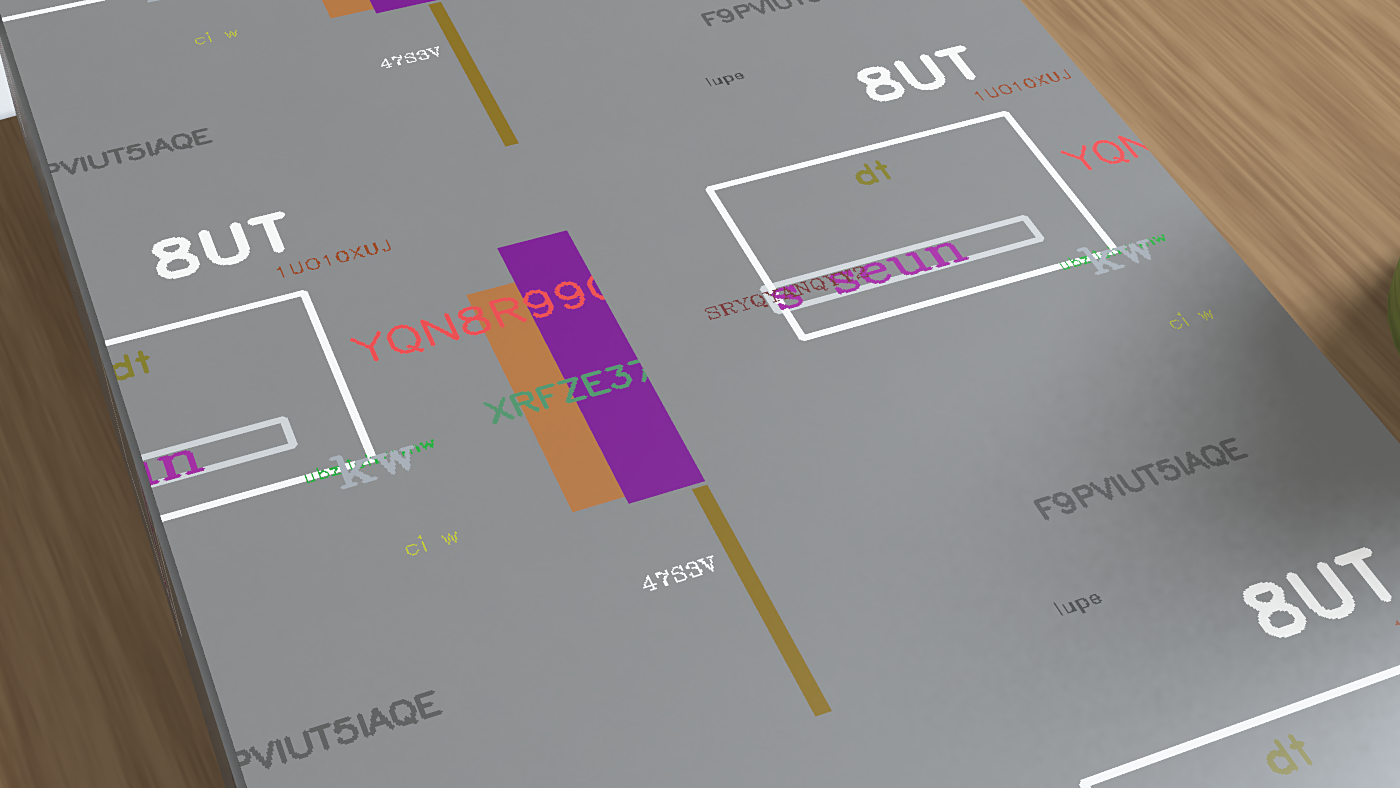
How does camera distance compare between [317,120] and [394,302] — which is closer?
[394,302]

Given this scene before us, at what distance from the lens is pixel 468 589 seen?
0.828 ft

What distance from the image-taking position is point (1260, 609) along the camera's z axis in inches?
9.98

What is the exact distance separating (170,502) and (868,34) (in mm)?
132

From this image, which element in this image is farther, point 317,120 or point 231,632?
point 317,120

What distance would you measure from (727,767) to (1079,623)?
0.046 metres

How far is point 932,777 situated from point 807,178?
10.1cm

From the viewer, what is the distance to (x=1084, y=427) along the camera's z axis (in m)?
0.273

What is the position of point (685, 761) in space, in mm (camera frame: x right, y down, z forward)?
(-2, 41, 237)

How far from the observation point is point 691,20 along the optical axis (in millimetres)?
330

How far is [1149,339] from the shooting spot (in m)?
0.284

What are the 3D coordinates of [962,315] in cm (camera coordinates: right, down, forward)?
(3.5, -1.1, 28.7)

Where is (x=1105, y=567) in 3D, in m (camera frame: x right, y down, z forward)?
(0.049, 0.021, 0.257)

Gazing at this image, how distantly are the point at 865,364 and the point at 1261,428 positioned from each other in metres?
0.051

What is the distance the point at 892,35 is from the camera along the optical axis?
0.329 metres

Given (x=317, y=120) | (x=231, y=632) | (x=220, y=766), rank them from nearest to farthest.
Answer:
(x=231, y=632) → (x=220, y=766) → (x=317, y=120)

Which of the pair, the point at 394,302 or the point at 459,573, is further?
the point at 394,302

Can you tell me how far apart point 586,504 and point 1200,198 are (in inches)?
5.62

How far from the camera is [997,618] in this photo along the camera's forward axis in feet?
0.825

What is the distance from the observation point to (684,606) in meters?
0.251

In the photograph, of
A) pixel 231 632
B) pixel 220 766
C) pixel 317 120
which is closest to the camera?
pixel 231 632

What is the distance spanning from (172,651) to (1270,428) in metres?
0.147

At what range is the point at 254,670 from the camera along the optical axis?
0.243 m
